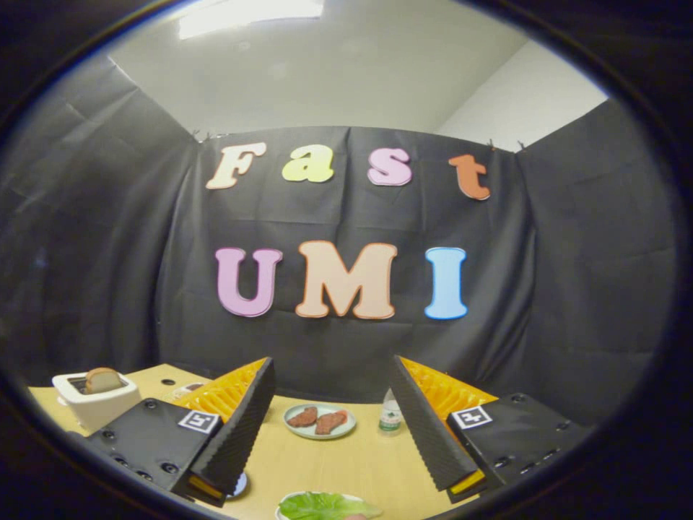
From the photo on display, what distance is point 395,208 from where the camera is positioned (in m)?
0.910

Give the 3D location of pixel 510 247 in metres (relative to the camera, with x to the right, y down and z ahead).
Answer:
(0.660, -0.066, 0.787)

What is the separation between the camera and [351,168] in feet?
3.172

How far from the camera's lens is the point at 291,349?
822 mm

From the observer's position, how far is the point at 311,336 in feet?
2.716

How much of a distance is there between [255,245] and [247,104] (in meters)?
1.968

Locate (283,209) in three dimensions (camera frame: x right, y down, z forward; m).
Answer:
(-0.261, -0.245, 0.942)

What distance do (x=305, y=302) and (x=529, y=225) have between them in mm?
1017

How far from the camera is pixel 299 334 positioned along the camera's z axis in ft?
2.729

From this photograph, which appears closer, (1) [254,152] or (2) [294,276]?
(2) [294,276]

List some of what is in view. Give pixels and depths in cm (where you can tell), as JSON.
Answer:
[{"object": "small bottle", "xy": [389, 415], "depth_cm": 44.9}, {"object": "white toaster", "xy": [97, 400]}, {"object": "wooden counter", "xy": [316, 462]}, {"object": "pale tray", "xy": [281, 510]}, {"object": "small plate", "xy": [318, 422], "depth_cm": 49.7}, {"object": "leafy greens", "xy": [324, 505]}]

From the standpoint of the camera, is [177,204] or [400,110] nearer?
[177,204]

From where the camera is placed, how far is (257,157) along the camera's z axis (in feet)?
3.363

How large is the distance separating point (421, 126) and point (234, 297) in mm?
2637

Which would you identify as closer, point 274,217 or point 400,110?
point 274,217

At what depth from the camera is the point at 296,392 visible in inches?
30.85

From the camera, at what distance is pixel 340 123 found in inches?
84.19

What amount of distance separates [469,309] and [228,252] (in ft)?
3.278
